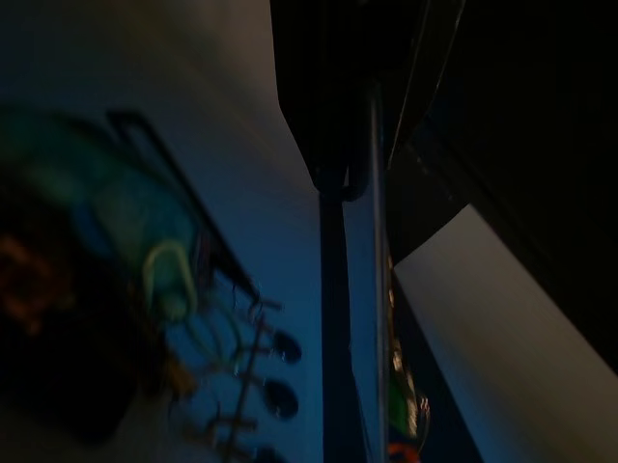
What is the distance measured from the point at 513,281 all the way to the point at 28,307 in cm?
86.7

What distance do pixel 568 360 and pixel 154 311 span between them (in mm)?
955

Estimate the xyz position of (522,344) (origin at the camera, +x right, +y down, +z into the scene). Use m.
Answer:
(0.467, 0.232, 0.829)

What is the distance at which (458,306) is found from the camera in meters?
0.829

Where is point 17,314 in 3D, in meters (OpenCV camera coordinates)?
(-0.074, 0.020, 0.097)

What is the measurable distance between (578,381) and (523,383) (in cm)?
11.5

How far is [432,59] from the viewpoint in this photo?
61mm

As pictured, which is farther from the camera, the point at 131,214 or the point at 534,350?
the point at 534,350

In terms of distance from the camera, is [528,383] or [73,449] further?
[528,383]

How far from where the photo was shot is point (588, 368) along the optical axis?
82.3 centimetres

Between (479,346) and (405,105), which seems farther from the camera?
(479,346)

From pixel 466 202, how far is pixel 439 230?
7.7 centimetres

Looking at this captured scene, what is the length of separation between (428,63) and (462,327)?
2.835 ft

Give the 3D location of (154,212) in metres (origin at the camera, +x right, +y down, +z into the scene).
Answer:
(-0.058, -0.010, 0.144)

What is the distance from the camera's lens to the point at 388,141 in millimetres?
73

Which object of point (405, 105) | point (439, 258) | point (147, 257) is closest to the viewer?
point (405, 105)

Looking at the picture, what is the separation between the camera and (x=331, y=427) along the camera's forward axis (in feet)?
0.671

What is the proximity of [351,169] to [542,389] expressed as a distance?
3.218 feet

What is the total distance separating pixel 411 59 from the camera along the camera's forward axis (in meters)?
0.061

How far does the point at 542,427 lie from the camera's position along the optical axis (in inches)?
29.62

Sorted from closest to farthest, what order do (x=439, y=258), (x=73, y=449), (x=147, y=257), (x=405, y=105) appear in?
1. (x=405, y=105)
2. (x=73, y=449)
3. (x=147, y=257)
4. (x=439, y=258)

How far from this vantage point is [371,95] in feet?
0.214

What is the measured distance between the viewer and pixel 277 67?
0.220 ft
